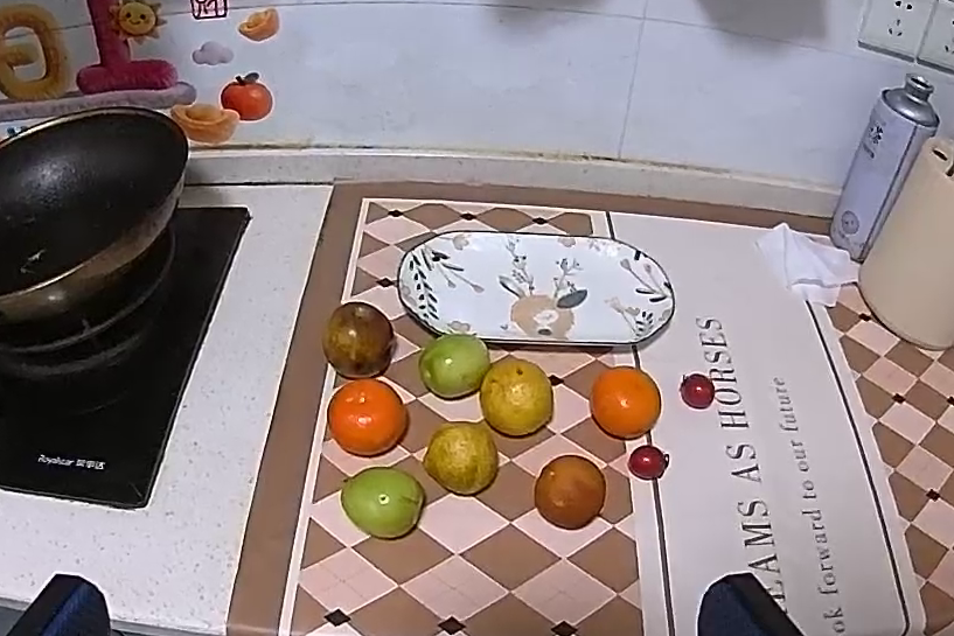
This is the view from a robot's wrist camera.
Q: Were the photo reflected across its vertical midline, where would the black stovetop end up, right or left?
(A) right (B) left
A: A
Q: If a tool sweeps the green fruit near (x=381, y=501) rightward in the camera image, does the green fruit near (x=381, y=501) get closer to the black stovetop?
(A) no (B) yes
A: A
